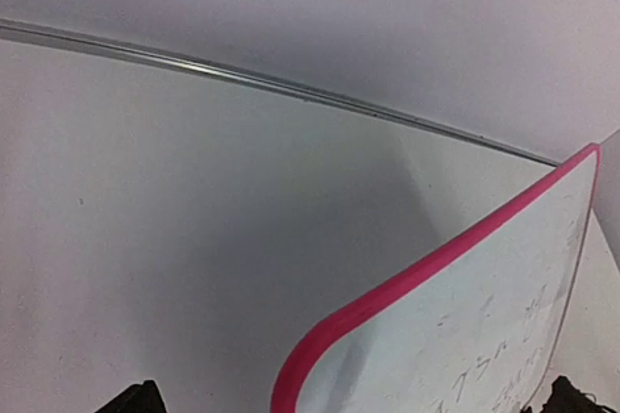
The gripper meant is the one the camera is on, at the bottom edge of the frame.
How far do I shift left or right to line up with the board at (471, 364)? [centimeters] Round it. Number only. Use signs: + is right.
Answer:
6
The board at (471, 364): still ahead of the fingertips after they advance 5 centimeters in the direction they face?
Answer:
Yep
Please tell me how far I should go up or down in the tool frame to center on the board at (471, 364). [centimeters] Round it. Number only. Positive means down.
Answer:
10
